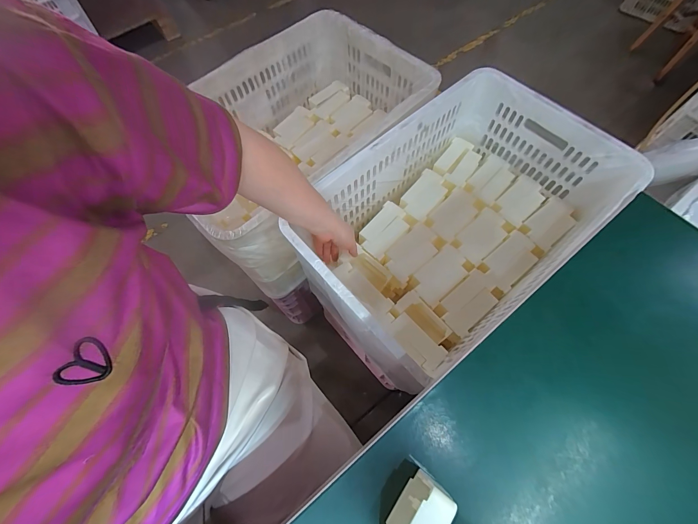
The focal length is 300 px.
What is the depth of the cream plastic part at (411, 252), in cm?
62.4
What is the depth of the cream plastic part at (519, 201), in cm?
65.9
